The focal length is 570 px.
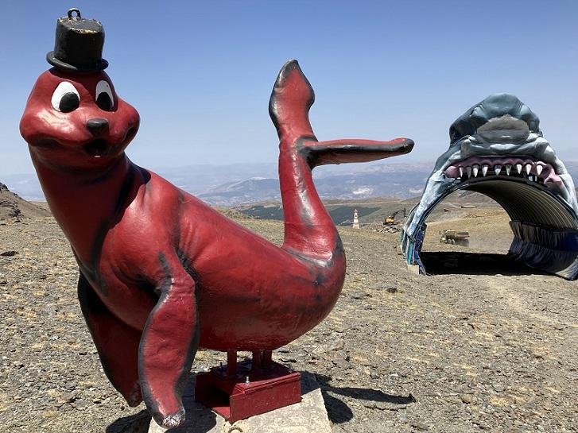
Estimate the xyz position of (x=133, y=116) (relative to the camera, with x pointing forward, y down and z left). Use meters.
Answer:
(2.64, -0.47, 0.72)

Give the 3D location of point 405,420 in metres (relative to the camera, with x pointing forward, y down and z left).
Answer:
(4.33, 1.56, -0.89)

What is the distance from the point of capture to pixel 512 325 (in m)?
7.44

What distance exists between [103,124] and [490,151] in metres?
8.89

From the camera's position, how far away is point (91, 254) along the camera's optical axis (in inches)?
108

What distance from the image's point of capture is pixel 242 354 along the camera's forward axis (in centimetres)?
545

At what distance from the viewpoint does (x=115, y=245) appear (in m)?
2.68

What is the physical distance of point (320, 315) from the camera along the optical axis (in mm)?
3443

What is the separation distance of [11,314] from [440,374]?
14.1 feet

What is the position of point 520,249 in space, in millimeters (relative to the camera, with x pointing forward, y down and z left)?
(14117, 809, -5745)

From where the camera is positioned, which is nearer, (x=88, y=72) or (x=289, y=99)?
(x=88, y=72)

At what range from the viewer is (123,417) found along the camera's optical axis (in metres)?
4.05

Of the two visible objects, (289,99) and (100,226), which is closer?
(100,226)

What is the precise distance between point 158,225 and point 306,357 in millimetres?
3107

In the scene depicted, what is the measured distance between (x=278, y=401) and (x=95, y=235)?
1471mm

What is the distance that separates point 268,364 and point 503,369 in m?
3.20

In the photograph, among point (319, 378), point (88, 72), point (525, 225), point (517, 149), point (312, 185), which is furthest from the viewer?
point (525, 225)

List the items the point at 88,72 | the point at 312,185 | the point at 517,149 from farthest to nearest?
the point at 517,149 > the point at 312,185 > the point at 88,72

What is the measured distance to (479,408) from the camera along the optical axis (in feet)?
15.5

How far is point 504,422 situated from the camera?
451cm

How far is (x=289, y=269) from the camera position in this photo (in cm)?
322

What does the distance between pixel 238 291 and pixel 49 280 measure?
488cm

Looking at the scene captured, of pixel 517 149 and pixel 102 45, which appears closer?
pixel 102 45
